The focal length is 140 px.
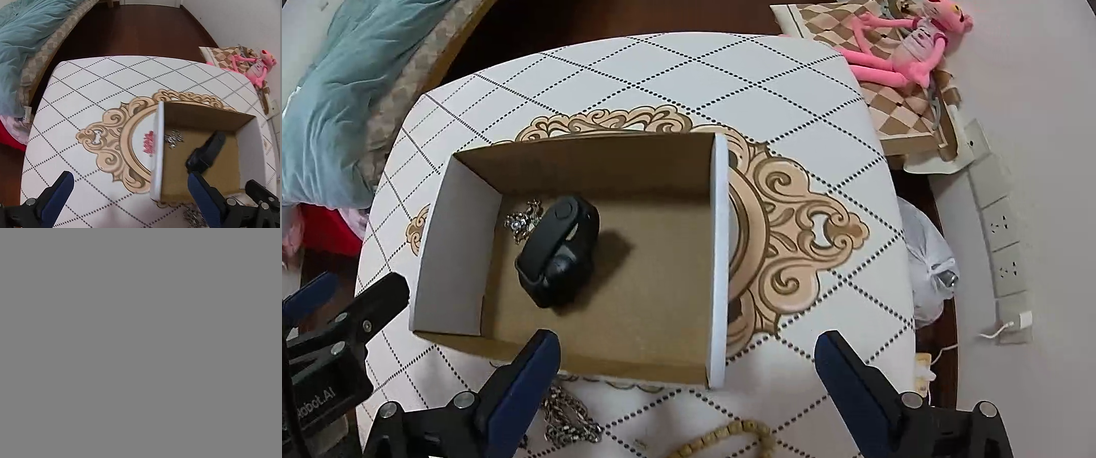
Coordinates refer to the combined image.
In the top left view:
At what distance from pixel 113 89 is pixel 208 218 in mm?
258

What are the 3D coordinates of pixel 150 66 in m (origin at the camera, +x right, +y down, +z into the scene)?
(0.025, -0.110, 0.310)

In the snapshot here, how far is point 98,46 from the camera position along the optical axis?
3.484ft

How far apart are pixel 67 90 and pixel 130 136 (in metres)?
0.17

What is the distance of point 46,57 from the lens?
1.307 feet

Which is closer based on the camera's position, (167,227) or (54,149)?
(167,227)

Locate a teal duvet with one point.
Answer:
[11, 40]

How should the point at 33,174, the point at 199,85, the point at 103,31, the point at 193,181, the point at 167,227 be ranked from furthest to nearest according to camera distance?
the point at 103,31, the point at 199,85, the point at 33,174, the point at 167,227, the point at 193,181

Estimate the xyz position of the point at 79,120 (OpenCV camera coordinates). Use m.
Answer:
(-0.110, 0.010, 0.237)

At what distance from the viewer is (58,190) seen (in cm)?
7.1

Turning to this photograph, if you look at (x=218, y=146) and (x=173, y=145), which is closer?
(x=218, y=146)

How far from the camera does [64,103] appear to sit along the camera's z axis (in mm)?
255

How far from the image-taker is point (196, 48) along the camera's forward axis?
1.13 metres

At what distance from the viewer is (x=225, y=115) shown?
0.621 ft

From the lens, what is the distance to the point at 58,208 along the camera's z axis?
2.53 inches

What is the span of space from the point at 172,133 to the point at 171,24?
1.59 metres

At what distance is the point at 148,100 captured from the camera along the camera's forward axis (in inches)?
10.35

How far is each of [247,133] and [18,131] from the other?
56.5cm
